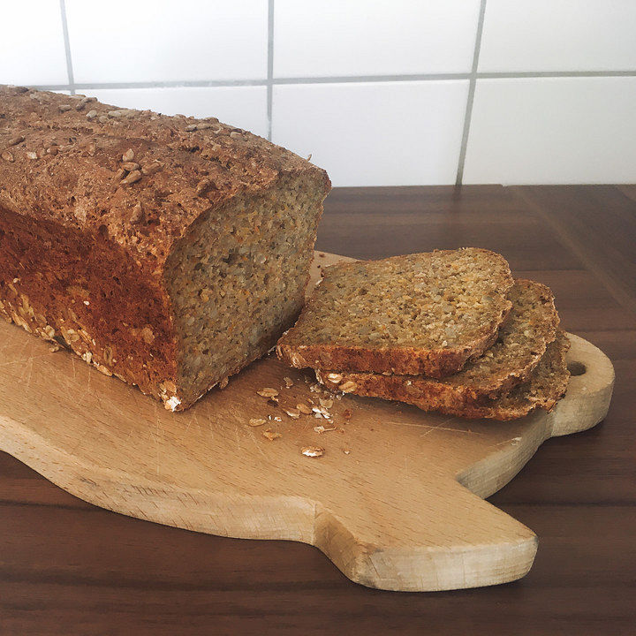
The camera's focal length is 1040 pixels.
The scene depth at the bread slice seen at <508, 403> is 41.6 cm.
Seen from the camera, pixel <9, 266> lies at a depth of 48.0 cm.
The z-distance from the camera to pixel <123, 306> is 43.4 cm.
